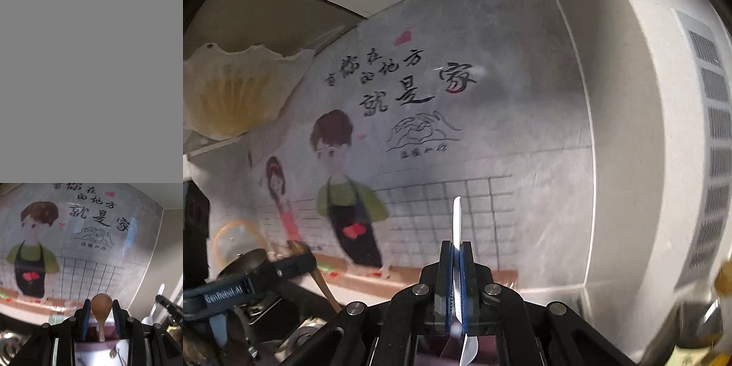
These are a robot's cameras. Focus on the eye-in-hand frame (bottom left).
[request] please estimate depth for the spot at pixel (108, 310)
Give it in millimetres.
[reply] 118
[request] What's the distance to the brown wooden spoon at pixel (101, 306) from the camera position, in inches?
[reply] 4.8
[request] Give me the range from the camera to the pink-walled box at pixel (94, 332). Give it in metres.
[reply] 0.305
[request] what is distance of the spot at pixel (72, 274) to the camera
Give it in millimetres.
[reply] 355
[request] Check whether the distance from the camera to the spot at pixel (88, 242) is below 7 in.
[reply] No
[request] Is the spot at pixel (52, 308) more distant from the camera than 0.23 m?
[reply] Yes
